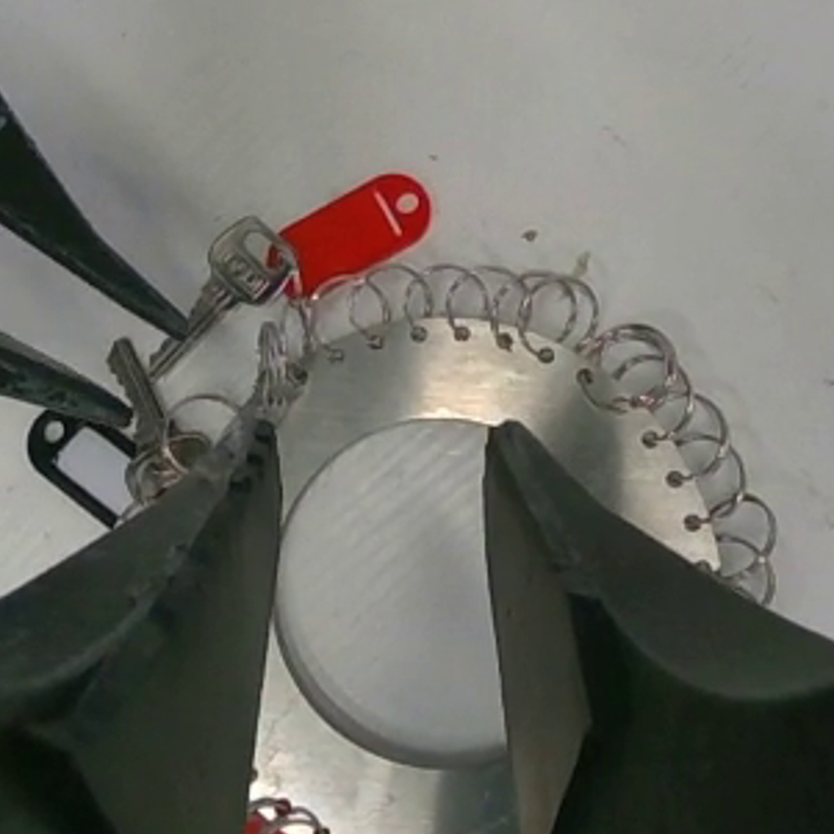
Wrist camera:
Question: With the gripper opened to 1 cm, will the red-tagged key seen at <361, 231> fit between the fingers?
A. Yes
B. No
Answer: B

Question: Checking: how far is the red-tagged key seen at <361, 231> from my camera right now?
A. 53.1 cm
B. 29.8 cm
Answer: B

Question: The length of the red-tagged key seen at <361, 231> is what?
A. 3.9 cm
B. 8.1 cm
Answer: A

